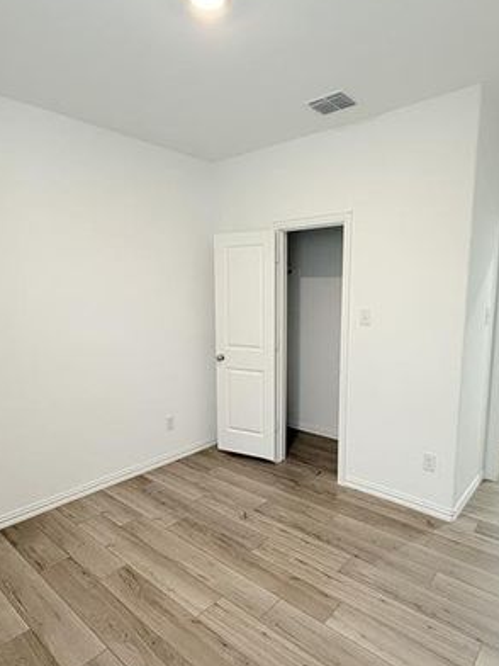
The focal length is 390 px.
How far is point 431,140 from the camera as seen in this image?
8.26 ft

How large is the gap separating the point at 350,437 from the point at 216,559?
1360 mm

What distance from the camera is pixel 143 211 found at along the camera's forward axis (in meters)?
3.32

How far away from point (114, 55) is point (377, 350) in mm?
2383

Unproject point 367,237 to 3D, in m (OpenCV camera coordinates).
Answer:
(0.86, -0.68, 2.85)

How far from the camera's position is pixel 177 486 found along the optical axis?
3.13 metres

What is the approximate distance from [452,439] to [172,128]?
299 centimetres

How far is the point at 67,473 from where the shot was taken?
2918mm

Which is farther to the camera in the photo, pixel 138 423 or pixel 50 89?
pixel 138 423

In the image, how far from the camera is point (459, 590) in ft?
6.39

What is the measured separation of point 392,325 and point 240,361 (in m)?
1.45

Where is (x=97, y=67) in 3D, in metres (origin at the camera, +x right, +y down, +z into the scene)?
(-0.82, -1.44, 2.24)

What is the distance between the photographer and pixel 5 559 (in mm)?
2275

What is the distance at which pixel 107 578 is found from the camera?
210 cm

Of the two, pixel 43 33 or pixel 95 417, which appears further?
pixel 95 417

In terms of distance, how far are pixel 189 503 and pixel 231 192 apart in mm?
2722

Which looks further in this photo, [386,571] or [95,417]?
[95,417]

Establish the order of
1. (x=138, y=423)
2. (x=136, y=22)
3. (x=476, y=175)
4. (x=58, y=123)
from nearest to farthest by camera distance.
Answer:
(x=136, y=22)
(x=476, y=175)
(x=58, y=123)
(x=138, y=423)

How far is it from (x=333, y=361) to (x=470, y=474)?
1.72 meters

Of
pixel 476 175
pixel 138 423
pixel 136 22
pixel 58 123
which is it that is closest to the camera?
pixel 136 22

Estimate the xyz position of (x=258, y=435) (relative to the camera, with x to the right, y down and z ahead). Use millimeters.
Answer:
(92, 963, 3584)

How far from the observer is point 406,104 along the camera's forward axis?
2.59m

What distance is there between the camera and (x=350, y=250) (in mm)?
2945
